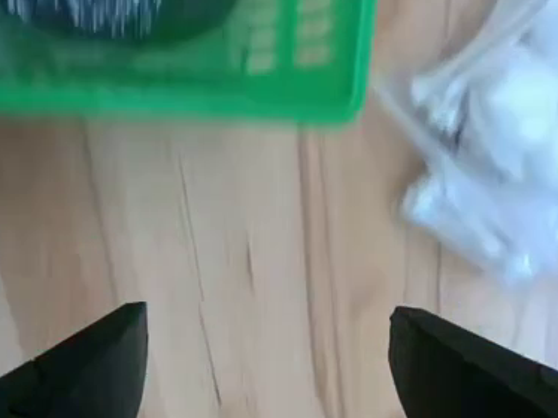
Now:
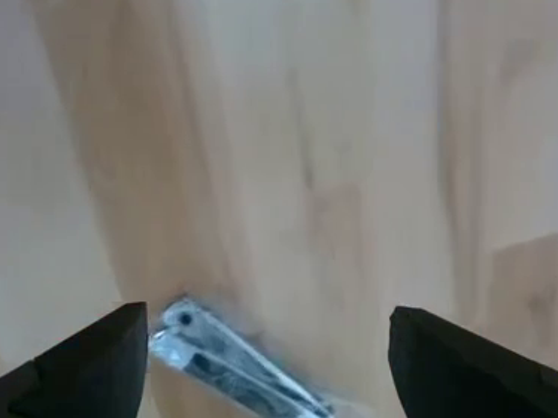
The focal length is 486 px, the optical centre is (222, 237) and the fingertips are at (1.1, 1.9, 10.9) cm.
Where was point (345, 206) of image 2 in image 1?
[245, 413]
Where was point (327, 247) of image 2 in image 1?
out of view
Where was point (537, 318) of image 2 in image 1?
out of view
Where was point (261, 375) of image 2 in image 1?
out of view
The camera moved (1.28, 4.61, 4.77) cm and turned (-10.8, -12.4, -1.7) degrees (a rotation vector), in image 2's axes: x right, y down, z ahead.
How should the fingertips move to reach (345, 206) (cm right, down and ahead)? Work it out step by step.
Same point in image 1: (245, 413)
Lens distortion: small
With the camera's turn undone = (245, 413) rotated by (10.8, 12.4, 1.7) degrees = (346, 321)
Shift in y = 321 − 206 = 115 px
Pixels from centre = 321 − 237 = 84 px
Depth = (focal length × move down − pixels from centre × move ahead) ÷ shift = (486 × 4.61 − 84 × 4.77) ÷ 115 = (2240.46 − 400.68) ÷ 115 = 1839.78 ÷ 115 = 16.0 cm
Right of the camera = (x − centre x) × depth ÷ focal length = (345 − 222) × 16.0 ÷ 486 = 4.0 cm
Down from the camera = (y − centre y) × depth ÷ focal length = (206 − 237) × 16.0 ÷ 486 = -1.0 cm
Offset = (right, down, depth) − fingertips = (4.0, -1.0, 16.0) − (1.1, 1.9, 10.9) = (2.9, -2.9, 5.1) cm
Would the fingertips close on that exact spot? no
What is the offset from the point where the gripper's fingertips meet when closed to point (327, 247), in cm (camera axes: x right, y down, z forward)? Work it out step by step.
Same point in image 1: out of view, so can't triangulate
Depth by eye ≈ 16.4 cm
Right of the camera = (x − centre x) × depth ÷ focal length = (327 − 222) × 16.4 ÷ 486 = 3.5 cm
Down from the camera = (y − centre y) × depth ÷ focal length = (247 − 237) × 16.4 ÷ 486 = 0.3 cm
Offset = (right, down, depth) − fingertips = (3.5, 0.3, 16.4) − (1.1, 1.9, 10.9) = (2.4, -1.6, 5.5) cm
Would the fingertips close on that exact spot? no
